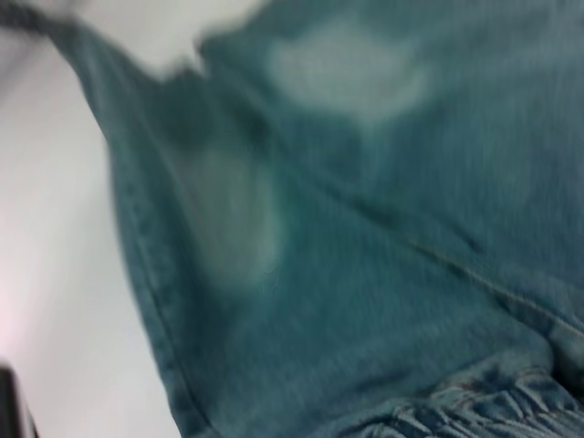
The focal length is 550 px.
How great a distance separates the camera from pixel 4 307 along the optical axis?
0.52 meters

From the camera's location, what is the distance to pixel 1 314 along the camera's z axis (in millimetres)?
518

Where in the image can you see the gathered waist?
(484, 411)
